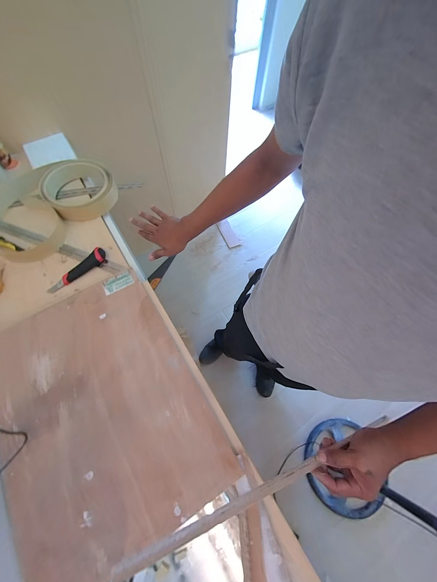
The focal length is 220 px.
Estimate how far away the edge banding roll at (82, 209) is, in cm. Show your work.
Opposite edges: (39, 190), (118, 190)
Actual span: about 25.6 cm
Span in pixels = 118 - 39 = 79 px
Distance = focal length * actual span / span in pixels = 220 * 25.6 / 79 = 71.3 cm
